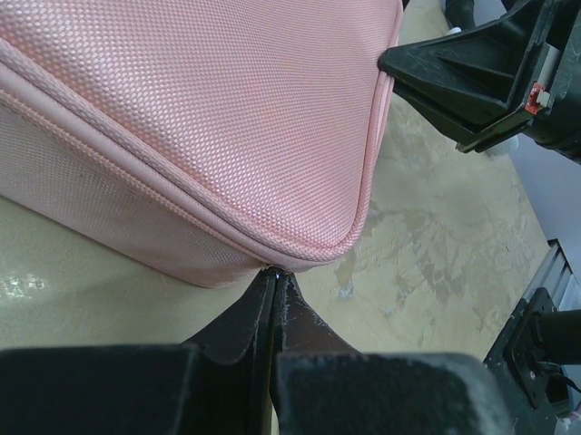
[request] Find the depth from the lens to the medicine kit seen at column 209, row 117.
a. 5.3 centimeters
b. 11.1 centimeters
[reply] b
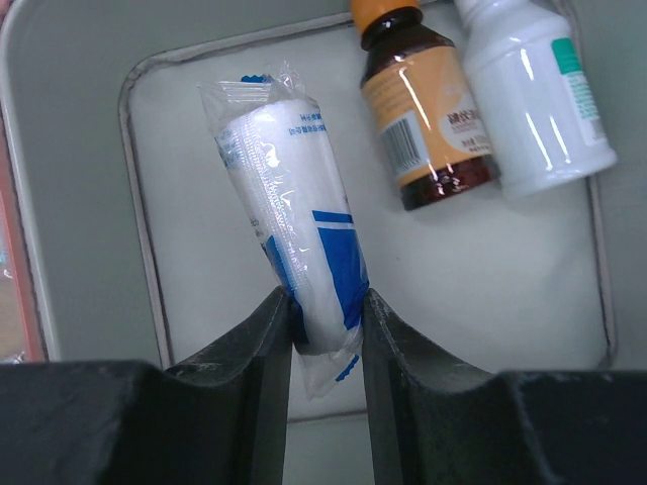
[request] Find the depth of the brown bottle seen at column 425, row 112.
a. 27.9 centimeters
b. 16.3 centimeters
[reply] b
